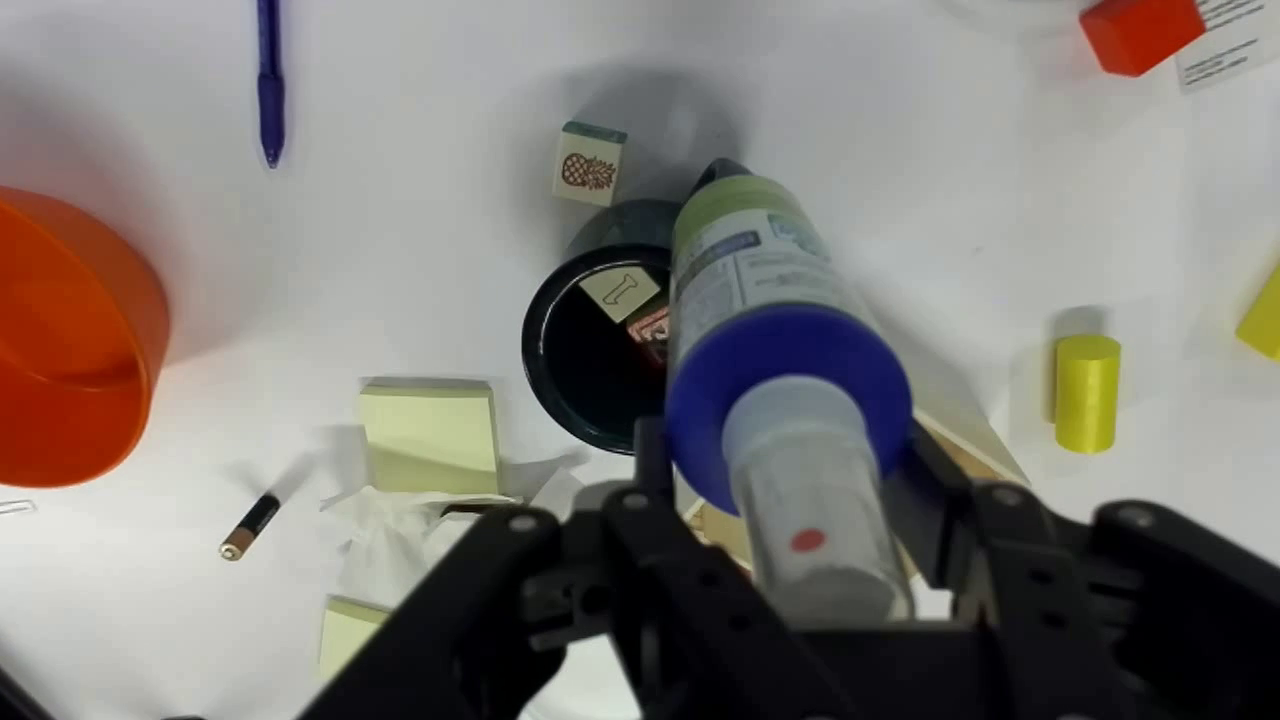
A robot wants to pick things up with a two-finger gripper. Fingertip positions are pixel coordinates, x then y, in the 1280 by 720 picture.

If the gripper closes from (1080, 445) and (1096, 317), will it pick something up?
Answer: Yes

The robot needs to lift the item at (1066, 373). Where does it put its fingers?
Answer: [[1033, 392], [1124, 378]]

